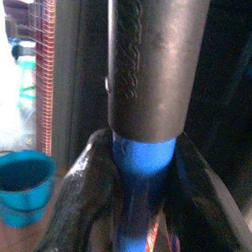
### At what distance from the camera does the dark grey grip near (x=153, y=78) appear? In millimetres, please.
57 mm

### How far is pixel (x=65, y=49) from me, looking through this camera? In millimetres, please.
827 mm

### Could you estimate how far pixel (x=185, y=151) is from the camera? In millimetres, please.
70 mm

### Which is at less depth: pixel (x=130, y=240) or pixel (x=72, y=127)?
pixel (x=130, y=240)

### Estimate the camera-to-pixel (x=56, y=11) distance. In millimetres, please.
744 mm

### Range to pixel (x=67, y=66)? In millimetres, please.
864 mm

